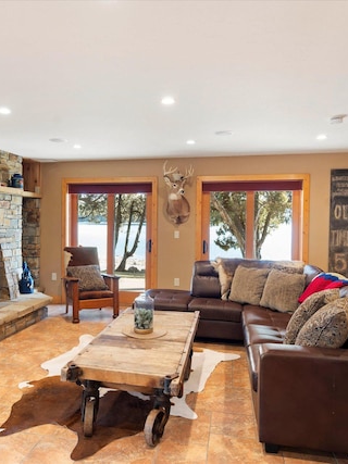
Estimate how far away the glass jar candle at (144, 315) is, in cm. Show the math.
Opposite edges: (143, 292), (143, 334)
True size: about 34.2 cm
Size in the image = 334 - 292 = 42 px
Focal length: about 360 px
Depth = focal length * true size / size in the image = 360 * 34.2 / 42 = 293.1 cm
